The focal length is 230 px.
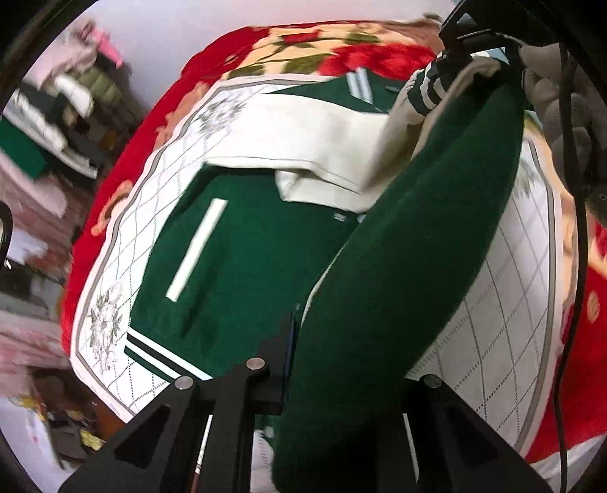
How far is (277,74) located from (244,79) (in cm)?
9.9

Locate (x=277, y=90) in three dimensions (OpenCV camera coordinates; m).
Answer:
(-0.066, -0.382, 0.429)

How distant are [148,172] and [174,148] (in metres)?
0.08

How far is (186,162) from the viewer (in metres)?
0.41

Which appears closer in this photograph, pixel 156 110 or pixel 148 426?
pixel 148 426

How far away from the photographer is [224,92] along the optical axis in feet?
1.56

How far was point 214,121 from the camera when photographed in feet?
1.42

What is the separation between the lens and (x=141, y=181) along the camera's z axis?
0.42 meters

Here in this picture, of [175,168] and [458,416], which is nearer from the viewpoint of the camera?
[458,416]

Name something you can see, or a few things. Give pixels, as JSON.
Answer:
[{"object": "jacket", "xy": [242, 265]}, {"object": "white quilted sheet", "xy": [504, 325]}]

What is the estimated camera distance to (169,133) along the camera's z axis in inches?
18.16

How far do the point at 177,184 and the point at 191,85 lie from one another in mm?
454

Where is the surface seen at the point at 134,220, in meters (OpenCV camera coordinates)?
(-0.362, -0.075, 0.386)

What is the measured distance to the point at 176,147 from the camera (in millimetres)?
431

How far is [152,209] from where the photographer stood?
1.260 feet

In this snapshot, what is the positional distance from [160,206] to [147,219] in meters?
0.04

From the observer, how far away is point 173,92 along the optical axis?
53.2 cm
